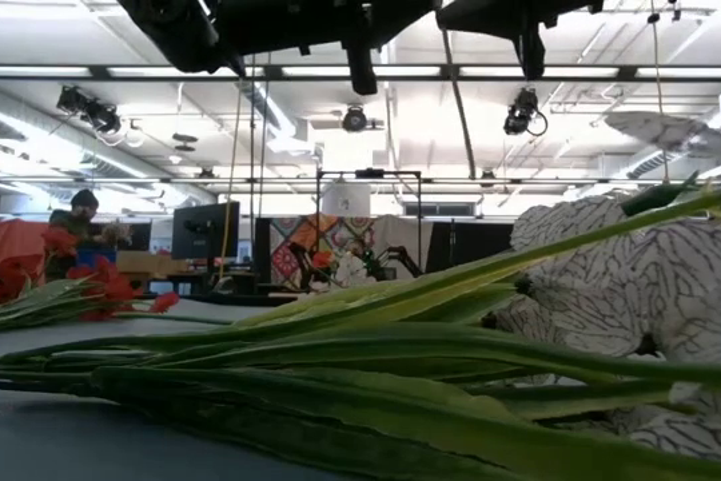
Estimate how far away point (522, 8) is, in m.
0.411
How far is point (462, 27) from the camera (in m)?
0.417
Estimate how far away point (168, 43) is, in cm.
39.1
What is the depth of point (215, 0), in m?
0.420
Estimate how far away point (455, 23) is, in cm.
41.5
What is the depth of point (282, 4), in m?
0.396
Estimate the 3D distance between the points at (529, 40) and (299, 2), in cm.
23.1
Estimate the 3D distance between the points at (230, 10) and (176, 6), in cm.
4.4
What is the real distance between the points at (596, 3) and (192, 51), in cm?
37.4
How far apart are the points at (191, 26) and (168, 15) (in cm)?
1.8
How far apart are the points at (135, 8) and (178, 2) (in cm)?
3.8
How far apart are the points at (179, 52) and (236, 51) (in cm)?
5.2
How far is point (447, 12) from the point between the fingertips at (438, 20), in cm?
1.3
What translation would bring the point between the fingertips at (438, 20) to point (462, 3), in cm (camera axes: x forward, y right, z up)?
-1.7, 2.1, 0.8
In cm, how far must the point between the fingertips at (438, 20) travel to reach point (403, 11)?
3.6
